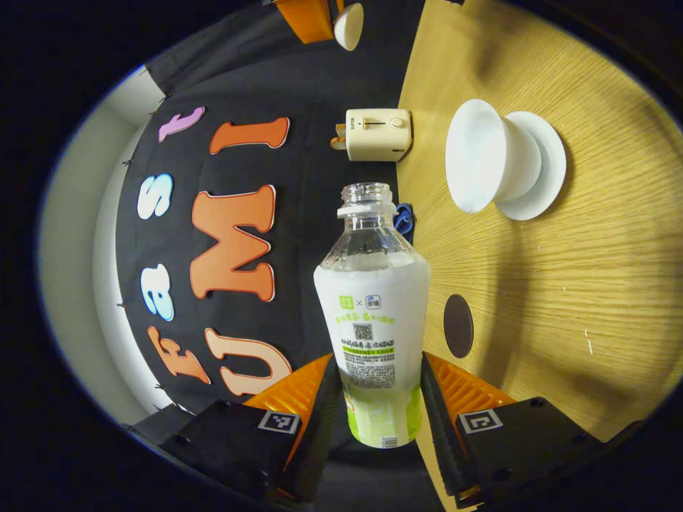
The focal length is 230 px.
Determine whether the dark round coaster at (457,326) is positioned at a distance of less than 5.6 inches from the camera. no
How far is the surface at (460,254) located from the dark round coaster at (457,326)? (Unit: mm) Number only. 108
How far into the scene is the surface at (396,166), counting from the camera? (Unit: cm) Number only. 64.6
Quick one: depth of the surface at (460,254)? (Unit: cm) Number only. 25.8
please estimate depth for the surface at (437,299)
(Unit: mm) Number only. 336
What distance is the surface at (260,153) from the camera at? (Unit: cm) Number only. 64.2
